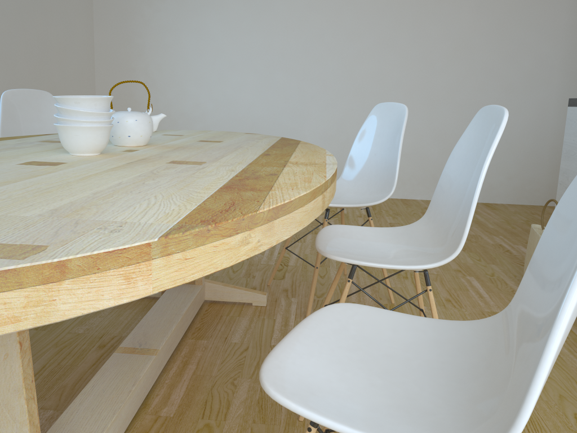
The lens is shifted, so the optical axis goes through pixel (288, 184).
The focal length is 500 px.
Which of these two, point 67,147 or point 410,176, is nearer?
point 67,147

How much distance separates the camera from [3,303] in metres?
0.48

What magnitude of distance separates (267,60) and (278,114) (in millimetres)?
514

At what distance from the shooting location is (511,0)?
4420 mm

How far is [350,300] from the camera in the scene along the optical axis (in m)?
2.28

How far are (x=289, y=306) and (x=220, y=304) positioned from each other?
30 cm

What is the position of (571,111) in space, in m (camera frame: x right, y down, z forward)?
(1.34, -0.35, 2.37)

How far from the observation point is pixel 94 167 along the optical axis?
114 centimetres

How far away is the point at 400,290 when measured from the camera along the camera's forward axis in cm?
243

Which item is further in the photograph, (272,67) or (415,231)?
(272,67)

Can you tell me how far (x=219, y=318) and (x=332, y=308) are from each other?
113cm

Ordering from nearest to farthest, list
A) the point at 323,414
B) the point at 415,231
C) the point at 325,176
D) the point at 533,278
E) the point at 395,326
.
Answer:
the point at 323,414 → the point at 533,278 → the point at 395,326 → the point at 325,176 → the point at 415,231

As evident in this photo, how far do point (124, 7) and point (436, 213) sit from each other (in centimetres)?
406

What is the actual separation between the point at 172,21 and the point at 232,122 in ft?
3.56

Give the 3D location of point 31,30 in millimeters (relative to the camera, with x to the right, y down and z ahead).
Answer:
(-1926, -1159, 3735)

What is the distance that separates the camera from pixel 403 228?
1700 mm

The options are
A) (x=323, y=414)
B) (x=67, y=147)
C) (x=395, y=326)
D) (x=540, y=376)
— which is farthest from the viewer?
(x=67, y=147)

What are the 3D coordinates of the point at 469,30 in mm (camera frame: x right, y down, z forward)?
(1624, -1392, 4485)

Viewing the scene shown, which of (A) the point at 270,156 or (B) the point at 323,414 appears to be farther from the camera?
(A) the point at 270,156

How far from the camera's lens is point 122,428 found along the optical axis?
1302 mm

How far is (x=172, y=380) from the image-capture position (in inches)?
62.5

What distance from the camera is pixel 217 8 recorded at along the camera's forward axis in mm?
4615

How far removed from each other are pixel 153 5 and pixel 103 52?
65 centimetres
